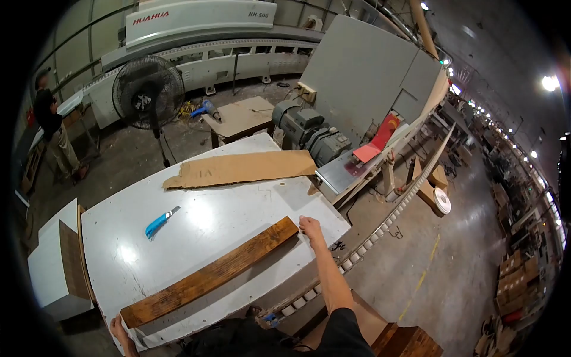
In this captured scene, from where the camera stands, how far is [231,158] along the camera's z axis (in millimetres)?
857

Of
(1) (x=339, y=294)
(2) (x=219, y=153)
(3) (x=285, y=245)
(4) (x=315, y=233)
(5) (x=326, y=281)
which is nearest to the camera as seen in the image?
(1) (x=339, y=294)

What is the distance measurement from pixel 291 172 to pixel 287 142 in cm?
82.7

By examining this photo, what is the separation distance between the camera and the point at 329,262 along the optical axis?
47.9cm

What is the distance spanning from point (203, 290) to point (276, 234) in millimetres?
322

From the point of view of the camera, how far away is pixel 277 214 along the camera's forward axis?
750 millimetres

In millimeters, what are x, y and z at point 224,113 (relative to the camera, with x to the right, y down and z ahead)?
(-530, -511, 1285)

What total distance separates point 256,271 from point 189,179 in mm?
475

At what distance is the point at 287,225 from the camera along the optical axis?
0.666 m

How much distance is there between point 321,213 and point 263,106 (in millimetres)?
1156

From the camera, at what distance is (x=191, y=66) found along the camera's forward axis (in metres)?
2.056

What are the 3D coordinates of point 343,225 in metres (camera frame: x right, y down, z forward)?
(0.224, 0.204, 0.790)

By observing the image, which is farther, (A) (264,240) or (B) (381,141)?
(B) (381,141)

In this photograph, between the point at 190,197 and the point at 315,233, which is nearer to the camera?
the point at 315,233

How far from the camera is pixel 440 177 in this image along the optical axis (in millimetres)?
2518

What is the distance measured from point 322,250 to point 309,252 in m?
0.160

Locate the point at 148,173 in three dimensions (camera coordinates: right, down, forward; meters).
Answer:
(-1.582, -0.074, 1.559)

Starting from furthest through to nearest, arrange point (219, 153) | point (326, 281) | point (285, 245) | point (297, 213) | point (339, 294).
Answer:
point (219, 153) > point (297, 213) > point (285, 245) > point (326, 281) > point (339, 294)

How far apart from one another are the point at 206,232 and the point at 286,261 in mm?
326

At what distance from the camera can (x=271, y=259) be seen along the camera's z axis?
24.96 inches

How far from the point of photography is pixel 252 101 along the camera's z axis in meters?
1.487

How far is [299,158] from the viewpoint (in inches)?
37.78
